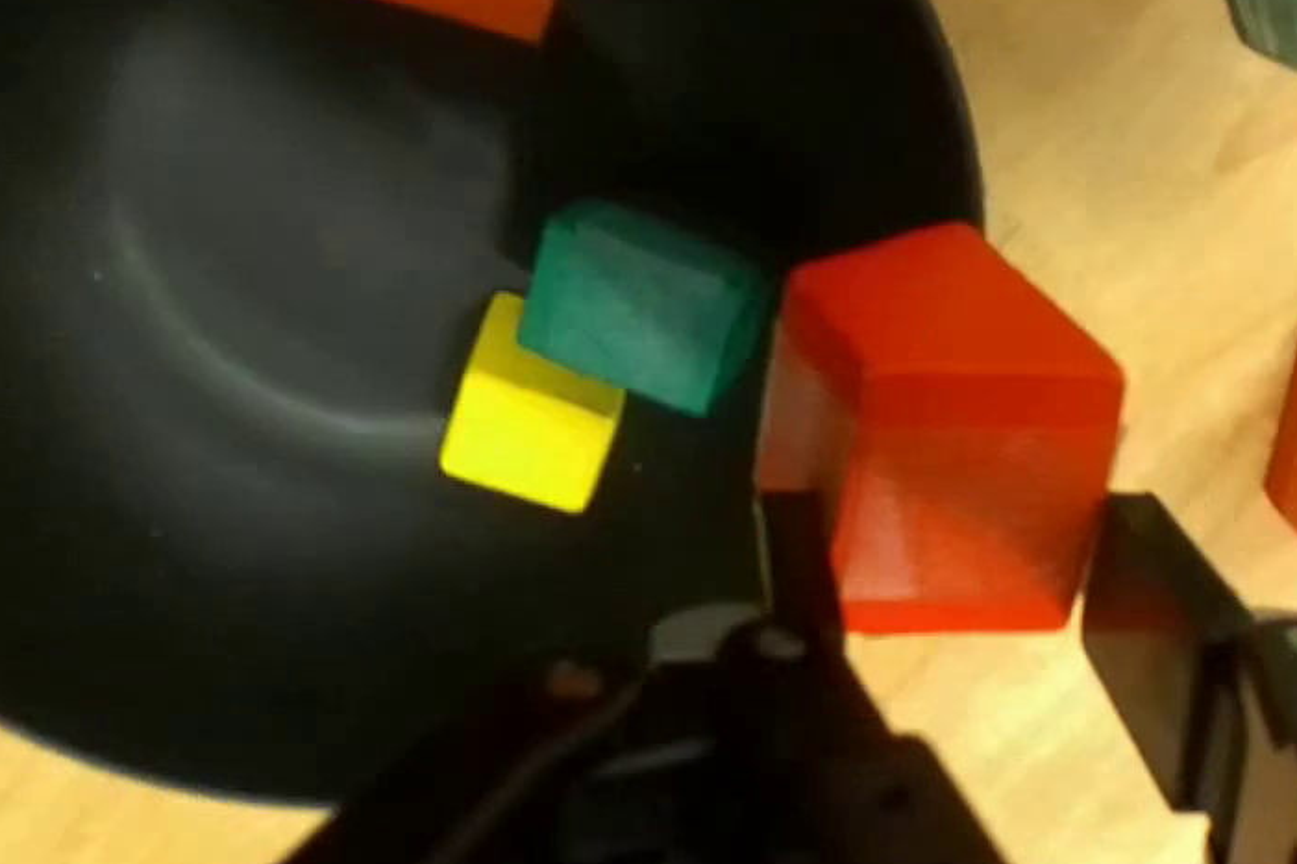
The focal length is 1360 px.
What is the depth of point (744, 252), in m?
0.237
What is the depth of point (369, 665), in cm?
24.9
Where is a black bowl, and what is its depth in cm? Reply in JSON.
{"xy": [93, 197], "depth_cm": 22.7}
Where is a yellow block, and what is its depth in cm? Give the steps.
Location: (530, 437)
Endpoints: (464, 379), (615, 430)
Size in the image = sqrt((615 - 464)^2 + (430 - 379)^2) = 159 px
Physical size ≈ 2.8 cm
Depth = focal length * physical size / size in the image = 1360 * 2.8 / 159 = 23.9 cm
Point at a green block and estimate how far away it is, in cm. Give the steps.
Location: (644, 302)
Endpoints: (613, 381), (675, 225)
Size in the image = sqrt((675 - 613)^2 + (381 - 225)^2) = 168 px
Physical size ≈ 2.9 cm
Depth = focal length * physical size / size in the image = 1360 * 2.9 / 168 = 23.5 cm
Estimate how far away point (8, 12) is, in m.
0.200
